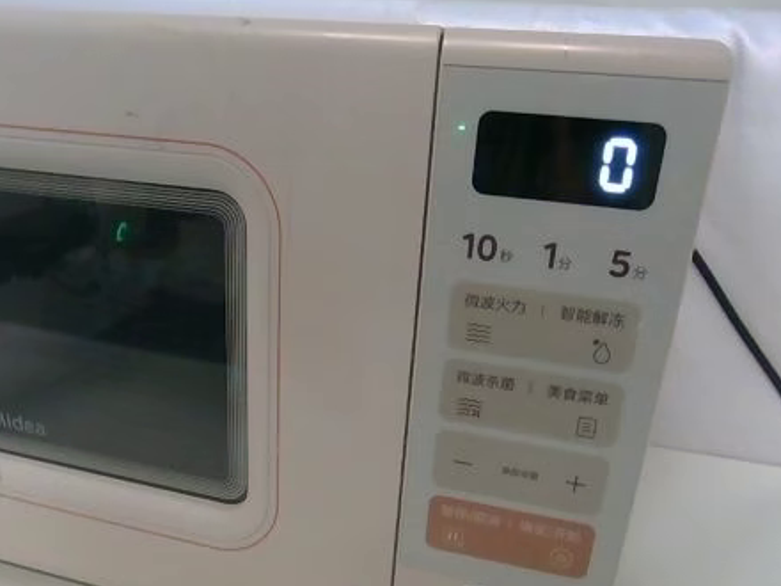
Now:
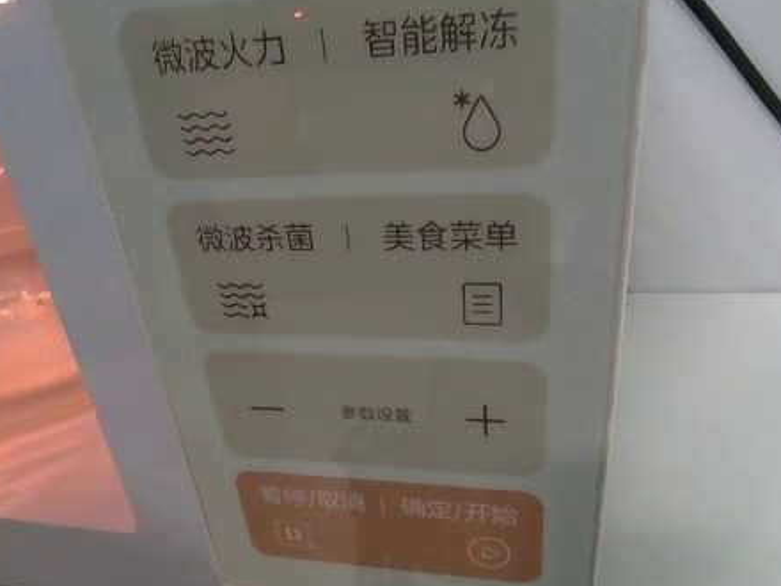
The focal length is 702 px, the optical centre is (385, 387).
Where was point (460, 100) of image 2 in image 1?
[595, 342]
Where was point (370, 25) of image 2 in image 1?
[564, 307]
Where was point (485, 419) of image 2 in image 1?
[575, 483]
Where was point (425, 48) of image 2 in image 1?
[585, 321]
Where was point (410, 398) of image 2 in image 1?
[540, 467]
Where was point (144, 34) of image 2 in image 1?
[464, 290]
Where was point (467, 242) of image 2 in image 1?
[585, 399]
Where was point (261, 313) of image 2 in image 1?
[476, 415]
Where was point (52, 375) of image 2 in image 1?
hidden
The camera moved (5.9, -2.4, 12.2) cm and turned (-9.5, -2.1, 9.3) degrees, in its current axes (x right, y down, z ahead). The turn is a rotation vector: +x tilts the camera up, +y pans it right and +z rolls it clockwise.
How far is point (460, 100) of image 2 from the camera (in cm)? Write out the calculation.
Match in image 1: (595, 342)
Lens distortion: small
Corrected for the turn = (595, 342) rotated by (9.5, 2.1, -9.3) degrees = (610, 185)
Parallax in x = 610 − 460 = 150 px
Pixels from centre = 610 − 385 = 225 px
Depth = (focal length × move right − pixels from centre × move ahead) / parallax = (702 × 5.9 − 225 × 12.2) / 150 = (4141.8 − 2745) / 150 = 1396.8 / 150 = 9.3 cm
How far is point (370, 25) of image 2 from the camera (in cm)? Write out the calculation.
Match in image 1: (564, 307)
Lens distortion: small
Corrected for the turn = (564, 307) rotated by (9.5, 2.1, -9.3) degrees = (573, 153)
Parallax in x = 573 − 370 = 203 px
Pixels from centre = 573 − 385 = 188 px
Depth = (focal length × move right − pixels from centre × move ahead) / parallax = (702 × 5.9 − 188 × 12.2) / 203 = (4141.8 − 2293.6) / 203 = 1848.2 / 203 = 9.1 cm
